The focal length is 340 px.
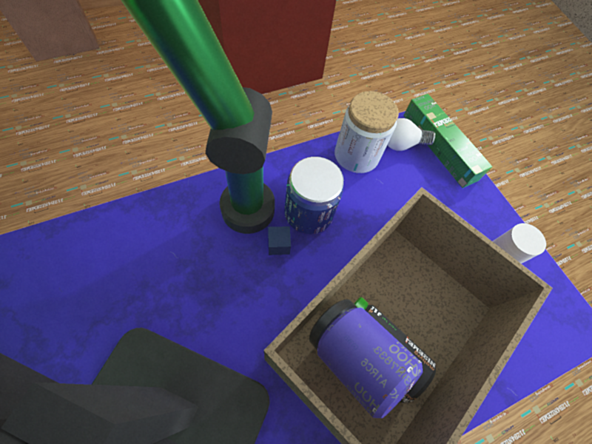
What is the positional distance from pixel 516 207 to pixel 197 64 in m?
1.874

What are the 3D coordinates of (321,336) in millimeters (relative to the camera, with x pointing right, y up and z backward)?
(28, -127, -383)

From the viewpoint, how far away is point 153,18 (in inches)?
10.10

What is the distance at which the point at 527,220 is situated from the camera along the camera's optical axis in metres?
1.702

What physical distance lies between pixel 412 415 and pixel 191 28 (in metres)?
0.508

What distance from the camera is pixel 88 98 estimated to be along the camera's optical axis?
72.27 inches

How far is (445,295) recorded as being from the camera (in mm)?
532

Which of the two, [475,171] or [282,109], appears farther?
[282,109]

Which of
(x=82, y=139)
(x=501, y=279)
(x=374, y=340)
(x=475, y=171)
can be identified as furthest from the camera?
(x=82, y=139)

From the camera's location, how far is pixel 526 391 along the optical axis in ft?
1.583

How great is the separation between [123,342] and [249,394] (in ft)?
0.596

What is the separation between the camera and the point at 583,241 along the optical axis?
1.674 metres

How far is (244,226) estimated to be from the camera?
1.733ft

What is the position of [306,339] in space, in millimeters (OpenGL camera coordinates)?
(15, -167, -488)

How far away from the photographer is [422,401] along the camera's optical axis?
0.464 metres

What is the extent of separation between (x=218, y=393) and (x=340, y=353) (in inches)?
7.39

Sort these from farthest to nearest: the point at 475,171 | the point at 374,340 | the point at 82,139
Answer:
the point at 82,139
the point at 475,171
the point at 374,340

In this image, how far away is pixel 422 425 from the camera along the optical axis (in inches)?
16.39

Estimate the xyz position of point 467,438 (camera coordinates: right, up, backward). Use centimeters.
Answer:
(63.0, -79.5, -126.3)

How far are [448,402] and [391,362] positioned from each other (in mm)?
129

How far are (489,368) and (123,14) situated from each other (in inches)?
103.80

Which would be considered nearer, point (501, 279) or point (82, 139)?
point (501, 279)

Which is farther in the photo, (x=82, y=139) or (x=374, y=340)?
(x=82, y=139)
